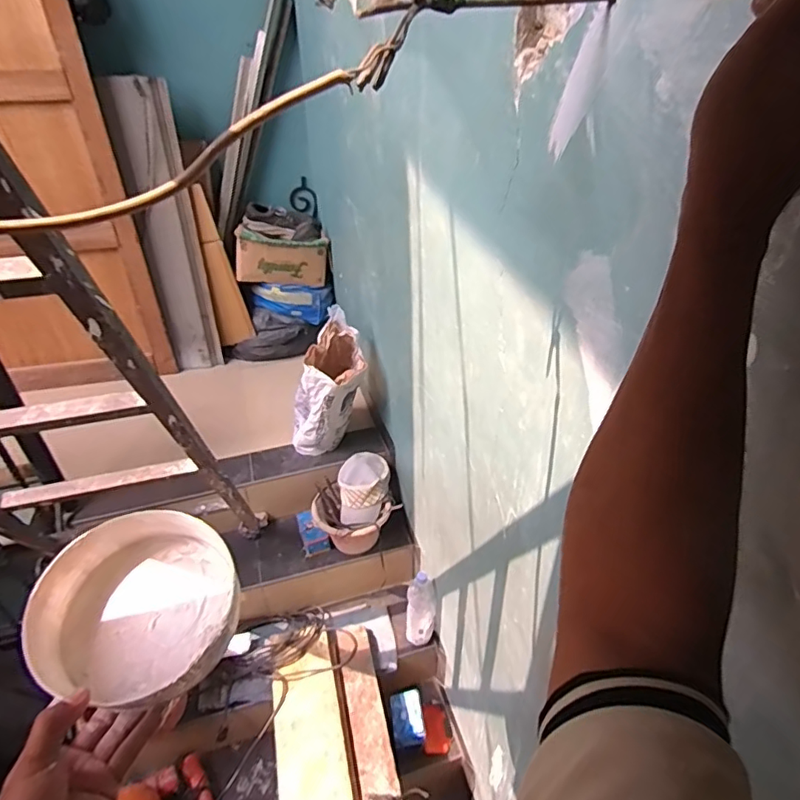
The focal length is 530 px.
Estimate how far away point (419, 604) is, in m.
1.676
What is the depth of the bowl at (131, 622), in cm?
54.0
